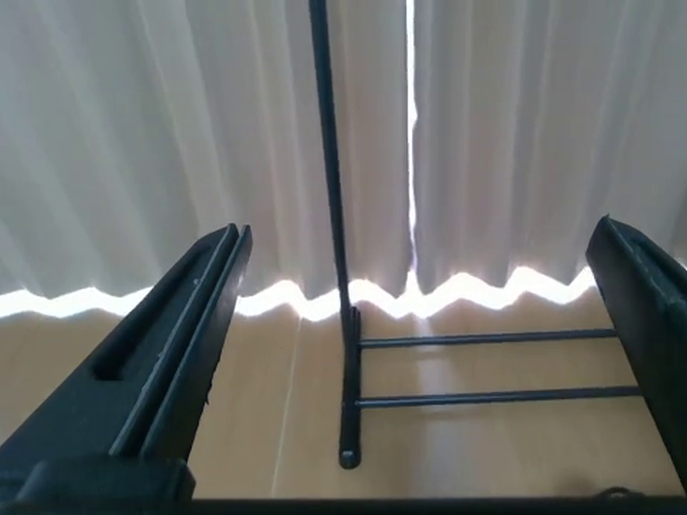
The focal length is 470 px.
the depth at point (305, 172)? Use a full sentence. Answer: Point (305, 172) lies at roughly 96.3cm from the camera.
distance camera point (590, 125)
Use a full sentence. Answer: Point (590, 125) lies at roughly 86.9cm from the camera.
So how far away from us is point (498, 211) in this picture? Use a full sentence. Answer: Point (498, 211) is at a depth of 100.6cm.
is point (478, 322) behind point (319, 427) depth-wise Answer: Yes
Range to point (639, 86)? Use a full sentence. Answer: As far as I can tell, point (639, 86) is 84.7cm from the camera.
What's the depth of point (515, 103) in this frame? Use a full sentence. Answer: Looking through the camera, point (515, 103) is about 86.2cm away.
